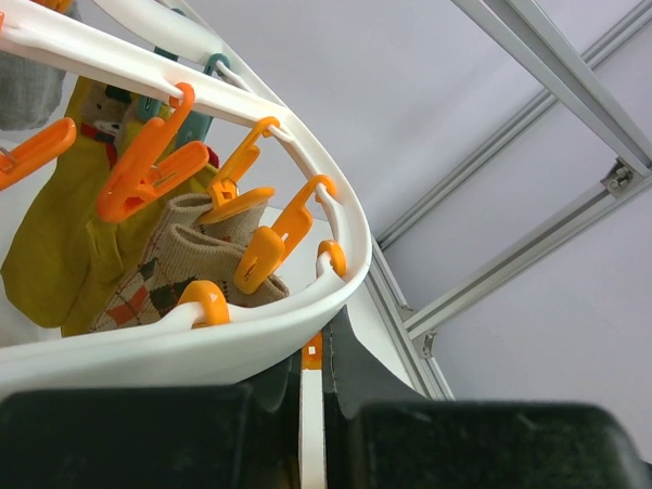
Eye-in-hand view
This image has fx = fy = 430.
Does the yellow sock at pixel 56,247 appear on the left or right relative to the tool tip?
Left
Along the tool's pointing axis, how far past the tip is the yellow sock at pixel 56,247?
3.3 inches
